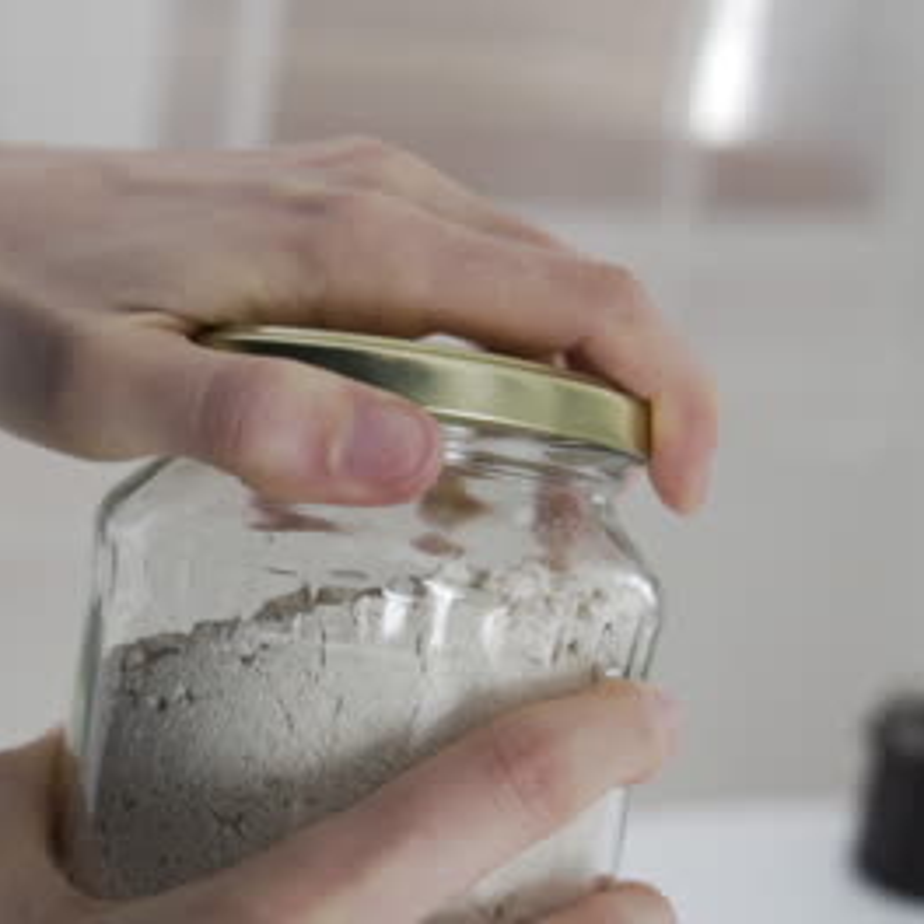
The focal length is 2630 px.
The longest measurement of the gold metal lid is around 0.070 meters.
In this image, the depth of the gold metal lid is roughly 0.402 meters.
